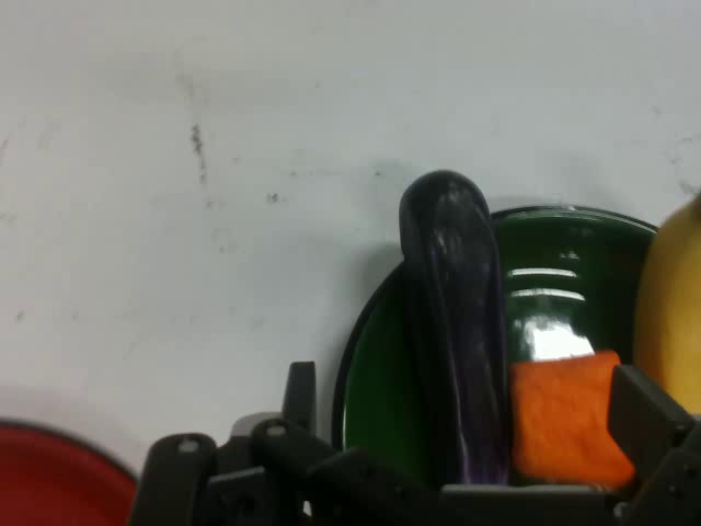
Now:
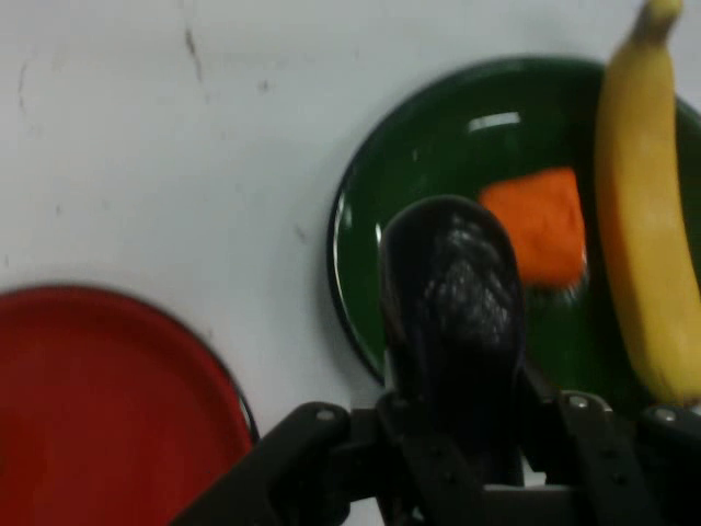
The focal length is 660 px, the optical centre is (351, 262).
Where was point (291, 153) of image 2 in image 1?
[298, 281]
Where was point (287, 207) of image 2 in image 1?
[287, 343]
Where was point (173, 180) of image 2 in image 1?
[160, 297]
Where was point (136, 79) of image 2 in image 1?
[131, 177]
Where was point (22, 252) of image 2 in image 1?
out of view
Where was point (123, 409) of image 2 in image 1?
out of view
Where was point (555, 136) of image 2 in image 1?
[592, 298]
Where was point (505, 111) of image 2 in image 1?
[539, 264]
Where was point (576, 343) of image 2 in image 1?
out of view
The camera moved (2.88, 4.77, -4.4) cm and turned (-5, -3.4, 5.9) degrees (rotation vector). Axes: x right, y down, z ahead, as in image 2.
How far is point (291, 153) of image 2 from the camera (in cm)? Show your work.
Match in image 1: (298, 281)
Lens distortion: small
Without the rotation = (298, 281) rotated by (5, 3.4, -5.9) degrees = (336, 227)
Disparity in y = 227 − 153 = 74 px
Pixels from centre = 227 − 262 = -35 px
Depth = (focal length × move down − pixels from centre × move ahead) / disparity = (660 × 4.77 − (-35) × (-4.4)) / 74 = (3148.2 − 154) / 74 = 2994.2 / 74 = 40.5 cm
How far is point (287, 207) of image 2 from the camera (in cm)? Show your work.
Match in image 1: (287, 343)
Lens distortion: small
Without the rotation = (287, 343) rotated by (5, 3.4, -5.9) degrees = (332, 289)
Disparity in y = 289 − 207 = 82 px
Pixels from centre = 289 − 262 = 27 px
Depth = (focal length × move down − pixels from centre × move ahead) / disparity = (660 × 4.77 − 27 × (-4.4)) / 82 = (3148.2 − (-118.8)) / 82 = 3267 / 82 = 39.8 cm
